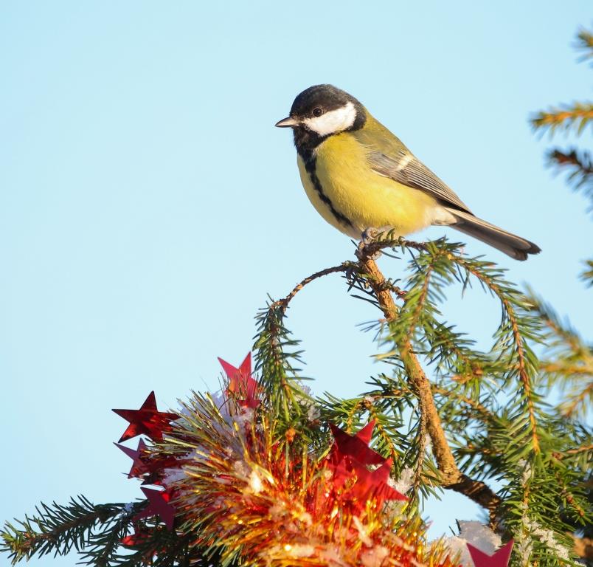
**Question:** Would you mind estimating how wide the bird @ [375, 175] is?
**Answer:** 4.9 centimeters

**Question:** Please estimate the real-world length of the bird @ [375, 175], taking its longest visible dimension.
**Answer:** 12.6 centimeters

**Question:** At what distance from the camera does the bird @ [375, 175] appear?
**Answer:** 44.5 centimeters

